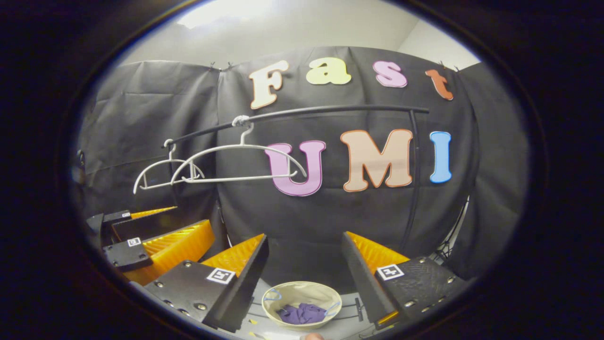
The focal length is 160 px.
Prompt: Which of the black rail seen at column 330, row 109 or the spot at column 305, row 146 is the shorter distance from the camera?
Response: black rail seen at column 330, row 109

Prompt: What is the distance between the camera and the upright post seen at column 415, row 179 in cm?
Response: 34.2

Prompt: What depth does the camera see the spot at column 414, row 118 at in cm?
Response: 31.4

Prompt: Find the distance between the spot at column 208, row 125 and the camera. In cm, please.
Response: 74.4

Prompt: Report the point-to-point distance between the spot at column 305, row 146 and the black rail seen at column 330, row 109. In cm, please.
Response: 38.1

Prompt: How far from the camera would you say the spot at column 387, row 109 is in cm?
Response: 32.6

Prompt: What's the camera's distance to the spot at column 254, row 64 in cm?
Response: 76.4

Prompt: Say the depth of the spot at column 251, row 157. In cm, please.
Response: 81.8

